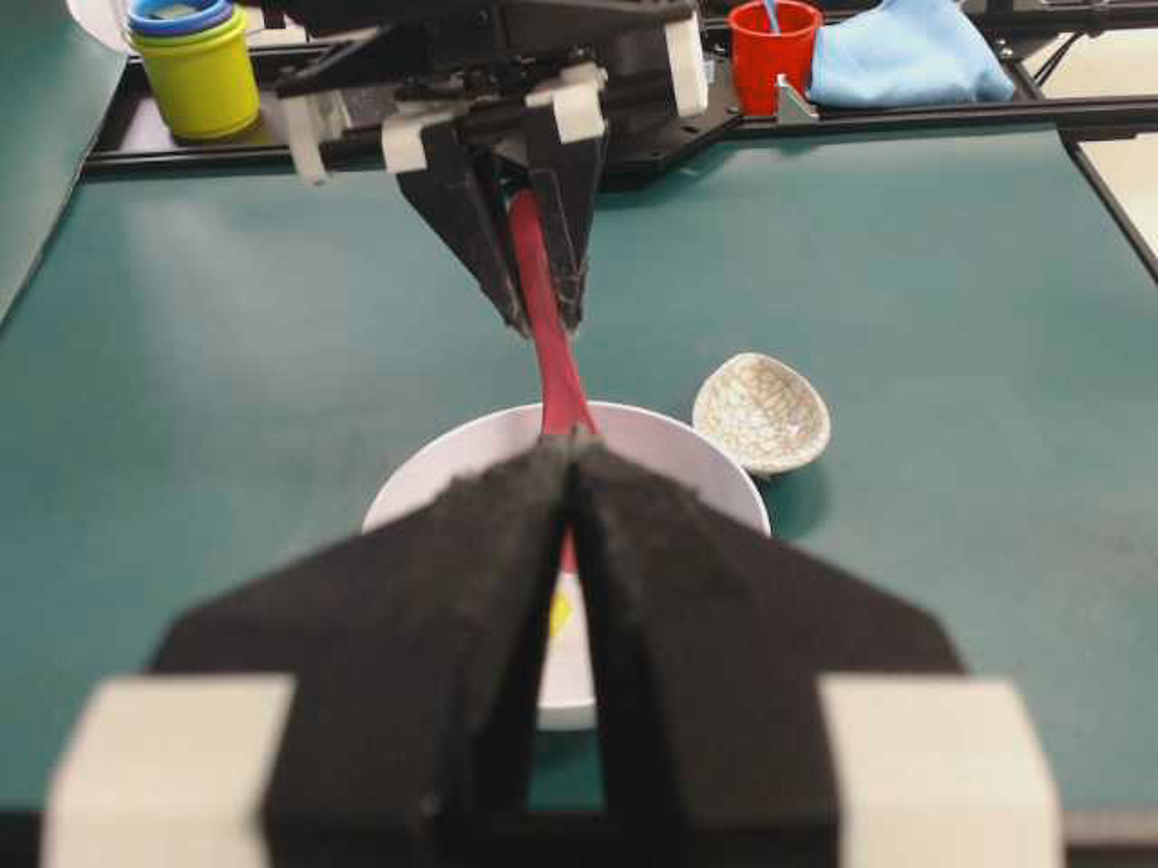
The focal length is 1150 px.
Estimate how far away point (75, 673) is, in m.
0.456
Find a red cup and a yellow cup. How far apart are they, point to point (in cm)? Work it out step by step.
Red cup: pixel (775, 51), depth ~ 75.0 cm
Yellow cup: pixel (196, 78), depth ~ 77.0 cm
Offset in the image plane ~ 38.5 cm
Depth offset = 77.0 - 75.0 = 2.0 cm
Straight-line distance = sqrt(offset in the image plane**2 + depth offset**2) = sqrt(38.5**2 + 2.0**2) = 38.6 cm
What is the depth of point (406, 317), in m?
0.630
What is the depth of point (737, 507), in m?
0.438
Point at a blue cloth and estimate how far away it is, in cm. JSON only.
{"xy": [905, 58], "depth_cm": 78.8}
